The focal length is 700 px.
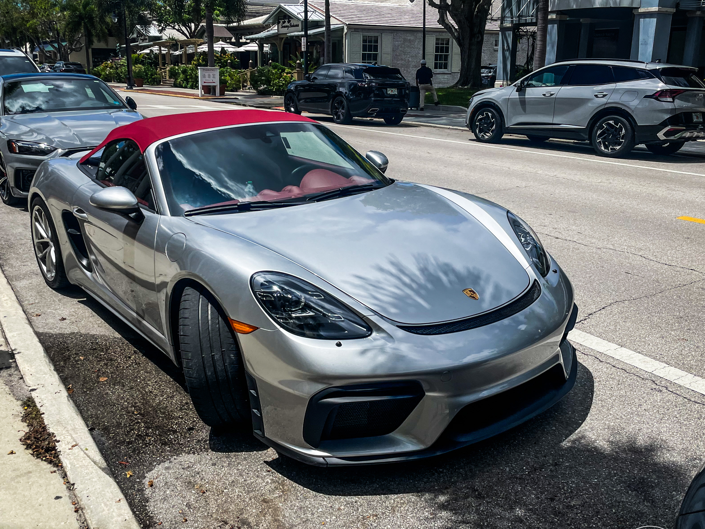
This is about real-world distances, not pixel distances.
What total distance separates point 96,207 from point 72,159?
165 centimetres

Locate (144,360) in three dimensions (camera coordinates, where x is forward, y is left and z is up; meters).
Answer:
(4.42, 1.31, -0.61)

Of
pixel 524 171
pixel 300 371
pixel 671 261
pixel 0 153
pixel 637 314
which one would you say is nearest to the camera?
pixel 300 371

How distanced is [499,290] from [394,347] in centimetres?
70

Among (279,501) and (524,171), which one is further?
(524,171)

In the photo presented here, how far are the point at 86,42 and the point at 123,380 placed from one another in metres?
73.3

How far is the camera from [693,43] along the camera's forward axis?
23.9 m

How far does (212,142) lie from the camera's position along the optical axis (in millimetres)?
4252

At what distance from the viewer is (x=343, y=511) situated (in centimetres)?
293

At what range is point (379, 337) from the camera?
2.87 m

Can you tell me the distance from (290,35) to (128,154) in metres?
39.2

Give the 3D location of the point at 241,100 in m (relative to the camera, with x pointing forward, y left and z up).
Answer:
(31.14, 4.95, 7.28)

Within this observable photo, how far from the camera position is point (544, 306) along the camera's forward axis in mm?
3321

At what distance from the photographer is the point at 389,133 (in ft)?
59.4

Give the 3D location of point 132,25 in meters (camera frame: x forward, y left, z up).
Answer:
(64.63, 20.44, 22.22)

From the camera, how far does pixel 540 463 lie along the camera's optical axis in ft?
10.6

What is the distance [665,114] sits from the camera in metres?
12.9

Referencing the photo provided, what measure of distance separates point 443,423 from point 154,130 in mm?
2698

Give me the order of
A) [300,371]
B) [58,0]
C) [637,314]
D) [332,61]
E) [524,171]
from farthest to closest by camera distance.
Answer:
1. [58,0]
2. [332,61]
3. [524,171]
4. [637,314]
5. [300,371]

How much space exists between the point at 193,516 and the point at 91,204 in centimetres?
236

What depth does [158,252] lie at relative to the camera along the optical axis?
3.69 meters

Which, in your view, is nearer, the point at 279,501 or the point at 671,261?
the point at 279,501

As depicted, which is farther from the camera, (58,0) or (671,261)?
(58,0)
